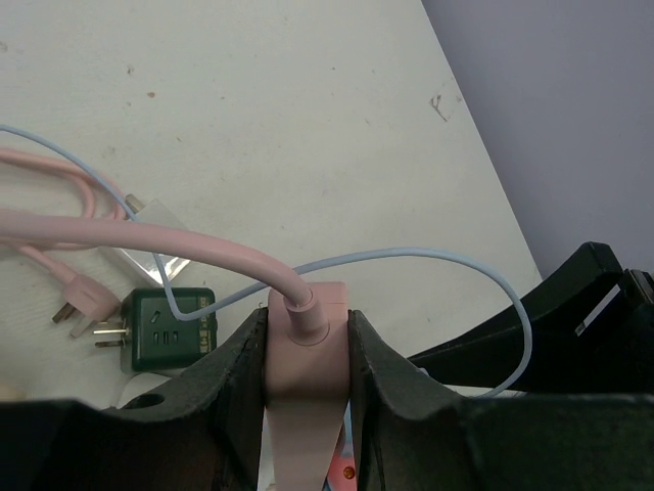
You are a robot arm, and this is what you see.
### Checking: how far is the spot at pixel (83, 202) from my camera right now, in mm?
~312 mm.

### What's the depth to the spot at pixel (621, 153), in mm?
~613 mm.

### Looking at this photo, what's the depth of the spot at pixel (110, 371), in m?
~0.293 m.

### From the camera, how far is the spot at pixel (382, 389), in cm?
~8.0 cm.

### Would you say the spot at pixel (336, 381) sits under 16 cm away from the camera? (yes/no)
Yes.

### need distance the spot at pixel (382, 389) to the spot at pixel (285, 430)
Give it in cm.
~7.8 cm.

